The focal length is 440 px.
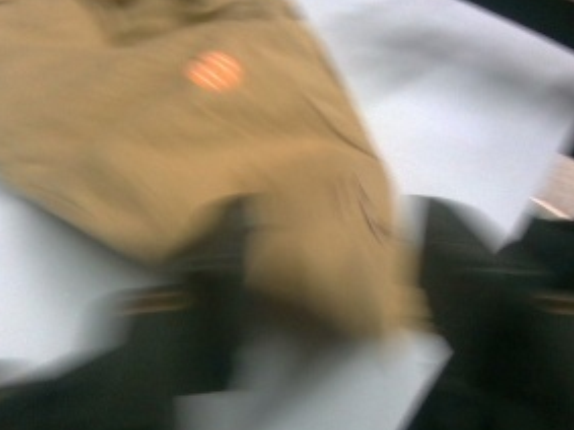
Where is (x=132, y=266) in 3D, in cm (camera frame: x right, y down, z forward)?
(-7.5, 2.5, 21.5)

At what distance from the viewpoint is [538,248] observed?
30.9 cm

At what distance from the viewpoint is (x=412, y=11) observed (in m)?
0.511

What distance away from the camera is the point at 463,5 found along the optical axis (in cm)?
55.9

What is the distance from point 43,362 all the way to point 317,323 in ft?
0.385

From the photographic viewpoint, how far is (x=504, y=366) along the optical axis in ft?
0.220

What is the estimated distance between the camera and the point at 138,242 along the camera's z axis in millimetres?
194

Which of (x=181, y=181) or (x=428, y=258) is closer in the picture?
(x=428, y=258)

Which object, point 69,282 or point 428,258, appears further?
point 69,282

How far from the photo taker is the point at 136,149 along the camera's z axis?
8.35 inches

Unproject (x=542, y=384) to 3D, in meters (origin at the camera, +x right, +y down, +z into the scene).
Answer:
(0.034, 0.023, 0.057)

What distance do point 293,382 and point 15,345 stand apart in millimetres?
116

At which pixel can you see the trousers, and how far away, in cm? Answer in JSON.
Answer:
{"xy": [167, 147], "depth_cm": 21.3}

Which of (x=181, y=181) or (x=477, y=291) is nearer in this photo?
(x=477, y=291)

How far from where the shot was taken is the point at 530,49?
0.501 m

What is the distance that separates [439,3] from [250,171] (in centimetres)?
46.8

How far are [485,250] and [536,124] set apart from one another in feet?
1.208

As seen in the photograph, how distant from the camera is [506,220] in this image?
28.8cm
